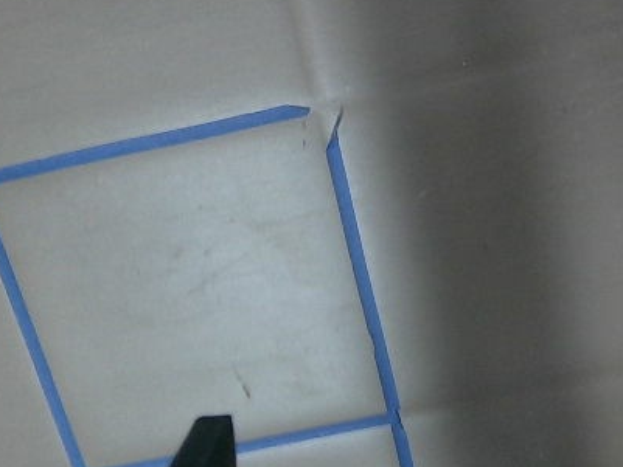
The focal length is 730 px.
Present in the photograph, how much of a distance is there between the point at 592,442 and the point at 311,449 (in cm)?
20.7

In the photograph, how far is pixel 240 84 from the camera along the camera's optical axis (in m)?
0.465

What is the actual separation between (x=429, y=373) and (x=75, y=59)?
1.037ft

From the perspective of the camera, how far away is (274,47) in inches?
17.94

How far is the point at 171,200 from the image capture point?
494 millimetres

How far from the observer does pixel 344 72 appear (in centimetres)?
45.7

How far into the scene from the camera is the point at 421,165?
47.1 centimetres

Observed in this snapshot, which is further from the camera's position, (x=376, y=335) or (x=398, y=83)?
(x=376, y=335)

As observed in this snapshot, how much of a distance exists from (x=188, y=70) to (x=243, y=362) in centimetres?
20.6

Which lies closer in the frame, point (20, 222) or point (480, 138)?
point (480, 138)

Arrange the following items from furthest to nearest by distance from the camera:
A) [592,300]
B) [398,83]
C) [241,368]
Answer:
[241,368] > [592,300] > [398,83]

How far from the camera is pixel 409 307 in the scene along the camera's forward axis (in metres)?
0.504

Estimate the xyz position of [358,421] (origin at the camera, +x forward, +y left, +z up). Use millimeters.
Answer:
(535, -34, -137)

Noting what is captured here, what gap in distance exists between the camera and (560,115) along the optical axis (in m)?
0.452

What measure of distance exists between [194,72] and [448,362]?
0.263m

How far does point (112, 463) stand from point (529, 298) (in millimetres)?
328

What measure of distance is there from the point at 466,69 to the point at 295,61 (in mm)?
108

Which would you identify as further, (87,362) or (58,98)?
(87,362)

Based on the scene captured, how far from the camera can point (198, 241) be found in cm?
50.1

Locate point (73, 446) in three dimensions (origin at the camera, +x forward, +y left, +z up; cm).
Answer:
(56.0, 17.2, -15.5)

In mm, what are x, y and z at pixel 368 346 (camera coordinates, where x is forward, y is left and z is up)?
(516, -41, -80)

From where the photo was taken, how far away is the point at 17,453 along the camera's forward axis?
56.6 cm

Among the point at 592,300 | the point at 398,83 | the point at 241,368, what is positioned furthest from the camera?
the point at 241,368
